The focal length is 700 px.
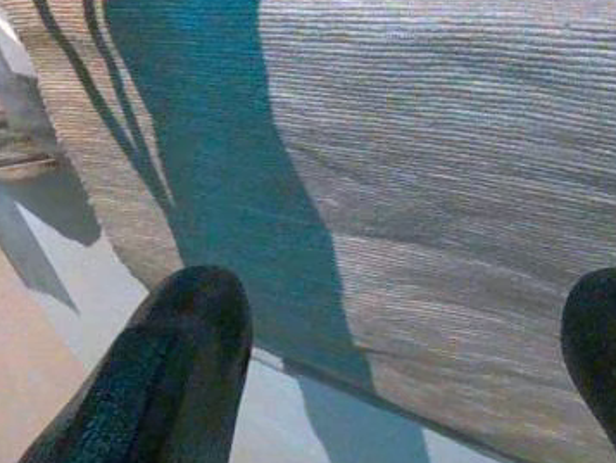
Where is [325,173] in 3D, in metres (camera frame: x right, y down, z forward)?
(0.005, -0.016, 0.197)

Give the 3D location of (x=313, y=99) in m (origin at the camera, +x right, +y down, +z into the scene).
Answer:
(0.001, -0.034, 0.181)

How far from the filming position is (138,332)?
82 millimetres

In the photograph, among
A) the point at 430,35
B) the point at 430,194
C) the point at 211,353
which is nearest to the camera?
the point at 211,353

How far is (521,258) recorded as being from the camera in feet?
0.566

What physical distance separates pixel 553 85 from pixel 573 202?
0.092 ft

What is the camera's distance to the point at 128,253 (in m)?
0.293

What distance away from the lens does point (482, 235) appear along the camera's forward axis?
0.175 meters

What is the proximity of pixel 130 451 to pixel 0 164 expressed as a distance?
30.0 centimetres

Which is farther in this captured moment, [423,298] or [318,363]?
[318,363]

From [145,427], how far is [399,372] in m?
0.188

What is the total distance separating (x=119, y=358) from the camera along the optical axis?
7.6 cm

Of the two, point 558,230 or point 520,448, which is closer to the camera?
point 558,230

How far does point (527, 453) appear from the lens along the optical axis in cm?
23.6

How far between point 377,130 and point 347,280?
0.215ft

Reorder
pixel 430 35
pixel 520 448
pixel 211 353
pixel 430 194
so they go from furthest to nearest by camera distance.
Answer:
pixel 520 448
pixel 430 194
pixel 430 35
pixel 211 353

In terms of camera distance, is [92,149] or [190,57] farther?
[92,149]

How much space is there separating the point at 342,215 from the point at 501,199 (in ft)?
0.180

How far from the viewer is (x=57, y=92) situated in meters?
0.251

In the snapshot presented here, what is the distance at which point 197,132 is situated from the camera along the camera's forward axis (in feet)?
0.721

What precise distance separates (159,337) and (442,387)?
17.3 centimetres

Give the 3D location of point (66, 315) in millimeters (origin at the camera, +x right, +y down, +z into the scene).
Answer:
(-164, 58, 487)

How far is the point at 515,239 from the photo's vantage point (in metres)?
0.169
